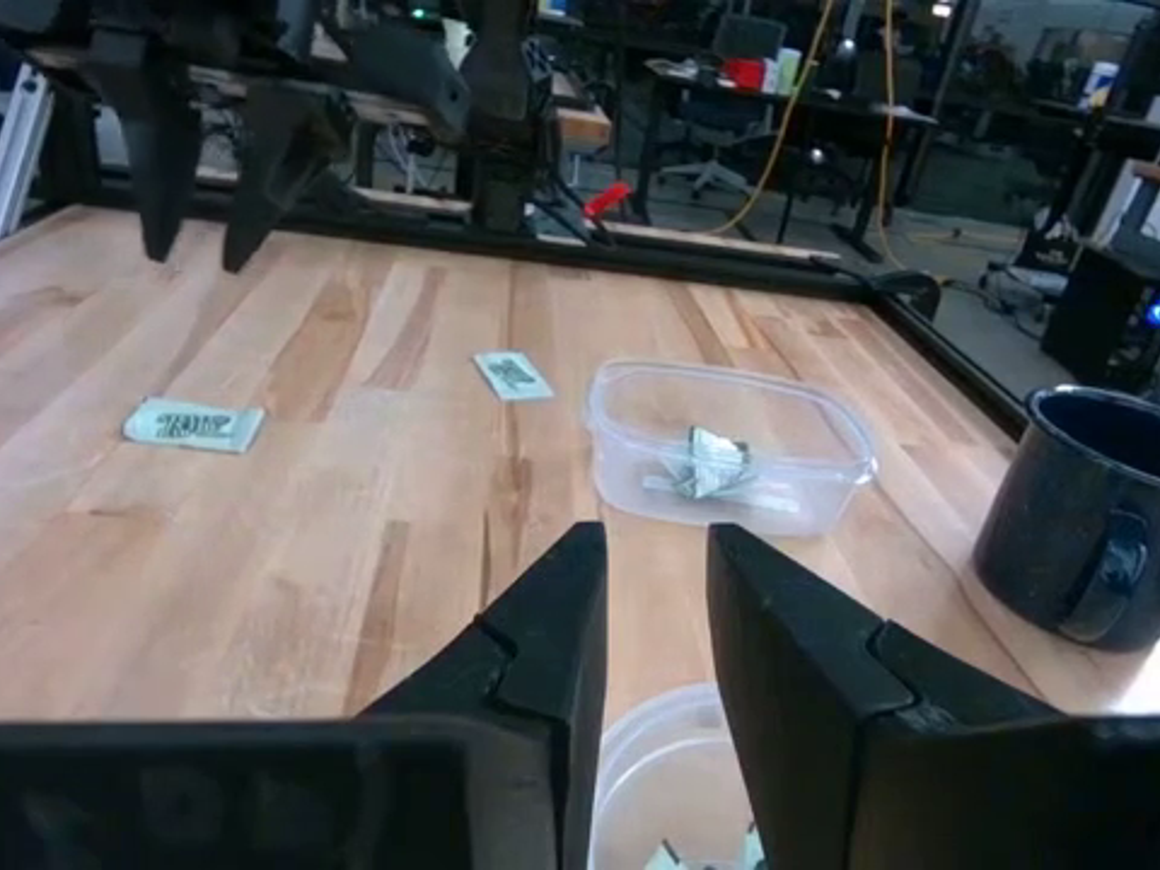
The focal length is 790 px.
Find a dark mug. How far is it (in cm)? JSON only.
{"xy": [1127, 491], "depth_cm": 31.6}
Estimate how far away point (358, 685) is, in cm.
27.1
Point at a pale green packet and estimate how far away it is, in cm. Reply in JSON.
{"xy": [177, 424], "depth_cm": 39.6}
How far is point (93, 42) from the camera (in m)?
0.311
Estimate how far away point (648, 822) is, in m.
0.242
